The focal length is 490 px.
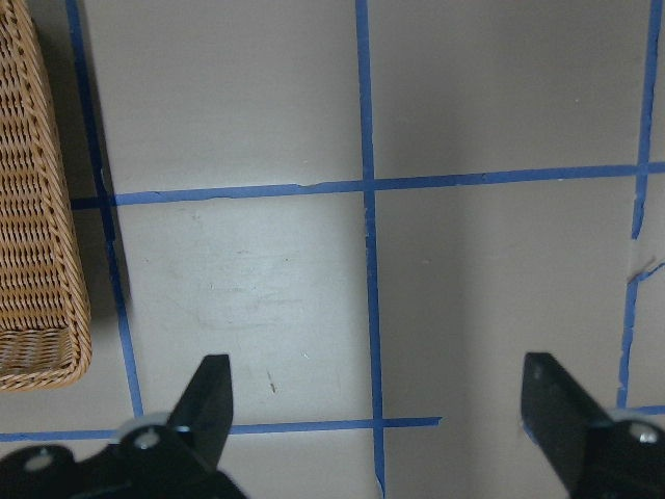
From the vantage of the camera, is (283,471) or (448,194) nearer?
(448,194)

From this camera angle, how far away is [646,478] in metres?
0.08

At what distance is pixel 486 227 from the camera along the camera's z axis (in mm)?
438

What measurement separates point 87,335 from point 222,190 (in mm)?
164

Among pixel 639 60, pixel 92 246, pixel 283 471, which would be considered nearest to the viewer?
pixel 639 60

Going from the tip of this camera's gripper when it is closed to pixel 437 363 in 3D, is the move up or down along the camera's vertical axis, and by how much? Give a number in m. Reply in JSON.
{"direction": "down", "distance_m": 0.073}

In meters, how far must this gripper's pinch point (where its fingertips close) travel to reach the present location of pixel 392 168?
0.29

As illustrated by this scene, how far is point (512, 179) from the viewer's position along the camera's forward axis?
1.404ft

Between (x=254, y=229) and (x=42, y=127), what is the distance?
7.07 inches

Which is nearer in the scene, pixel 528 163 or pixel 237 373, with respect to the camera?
pixel 528 163

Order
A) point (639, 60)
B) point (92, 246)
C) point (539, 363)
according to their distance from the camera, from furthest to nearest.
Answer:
point (92, 246) → point (639, 60) → point (539, 363)

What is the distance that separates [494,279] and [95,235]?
369 millimetres

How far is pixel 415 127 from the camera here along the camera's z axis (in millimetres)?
419

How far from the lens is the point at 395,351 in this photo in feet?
1.53

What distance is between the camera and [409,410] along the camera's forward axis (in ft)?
1.57

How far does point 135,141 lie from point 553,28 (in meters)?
0.37

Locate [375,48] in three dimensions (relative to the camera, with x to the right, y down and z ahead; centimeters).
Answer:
(2.9, -16.6, 40.6)

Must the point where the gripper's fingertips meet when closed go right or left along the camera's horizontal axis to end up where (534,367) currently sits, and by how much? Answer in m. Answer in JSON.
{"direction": "right", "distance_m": 0.042}

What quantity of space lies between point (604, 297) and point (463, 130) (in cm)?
20.5

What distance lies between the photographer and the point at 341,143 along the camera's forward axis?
424 mm

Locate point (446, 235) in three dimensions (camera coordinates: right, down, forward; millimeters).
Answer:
(95, -11, 440)

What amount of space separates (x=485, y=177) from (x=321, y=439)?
0.985 feet

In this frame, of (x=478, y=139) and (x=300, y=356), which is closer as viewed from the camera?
(x=478, y=139)

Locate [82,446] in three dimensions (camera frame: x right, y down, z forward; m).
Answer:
(-0.264, 0.203, 0.495)

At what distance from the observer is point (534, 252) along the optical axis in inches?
17.41

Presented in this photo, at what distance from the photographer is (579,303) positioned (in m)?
0.45

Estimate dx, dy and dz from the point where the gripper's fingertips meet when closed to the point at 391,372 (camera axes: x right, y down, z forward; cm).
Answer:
(3.7, 8.3, 31.2)
